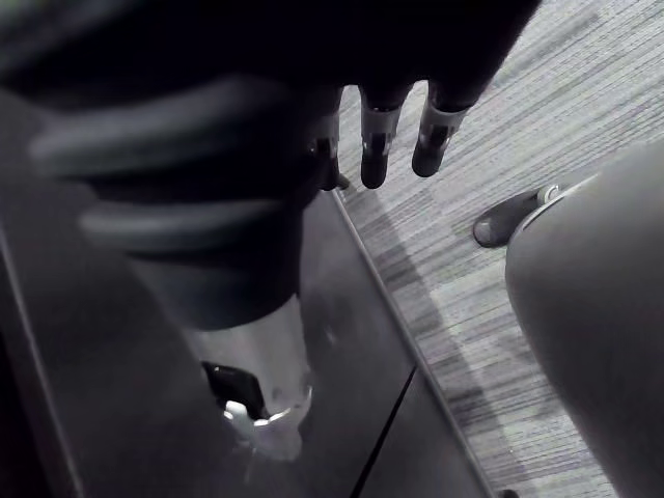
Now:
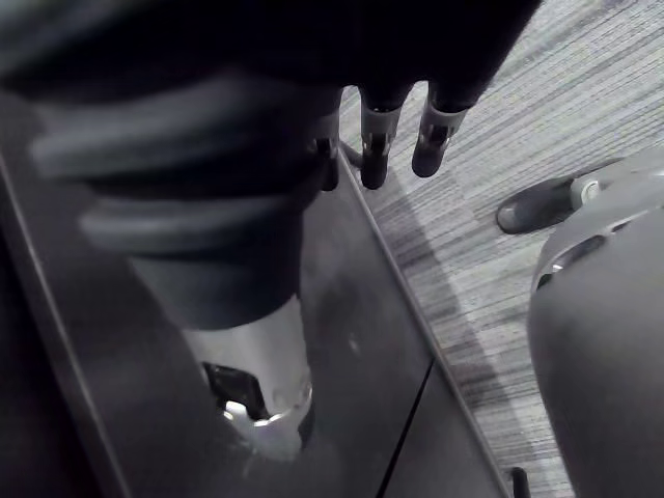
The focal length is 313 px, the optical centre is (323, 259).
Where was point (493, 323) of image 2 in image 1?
[476, 336]
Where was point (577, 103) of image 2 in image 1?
[541, 124]
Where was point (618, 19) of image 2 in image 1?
[574, 48]
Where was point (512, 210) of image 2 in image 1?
[487, 224]
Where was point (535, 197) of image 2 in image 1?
[508, 211]
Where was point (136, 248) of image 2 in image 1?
on the gripper
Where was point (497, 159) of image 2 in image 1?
[471, 176]
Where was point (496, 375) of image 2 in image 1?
[482, 390]
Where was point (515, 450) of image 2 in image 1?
[506, 471]
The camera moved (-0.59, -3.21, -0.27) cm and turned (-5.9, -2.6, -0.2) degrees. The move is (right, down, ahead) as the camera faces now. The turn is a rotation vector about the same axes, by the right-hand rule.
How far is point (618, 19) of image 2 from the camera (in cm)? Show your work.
Same point in image 1: (574, 48)
Lens distortion: too large to triangulate
Depth by eye ≈ 42.9 cm
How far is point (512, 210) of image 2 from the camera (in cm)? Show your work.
Same point in image 1: (487, 224)
Lens distortion: small
Corrected for the turn = (487, 224) rotated by (5.9, 2.6, 0.2) degrees = (509, 190)
Disparity in y = 190 - 210 = -20 px
Pixels from centre = 190 - 259 = -69 px
Depth = (focal length × move down - pixels from centre × move ahead) / disparity = (313 × (-3.21) - (-69) × (-0.27)) / (-20) = (-1004.73 - 18.63) / (-20) = -1023.36 / (-20) = 51.2 cm
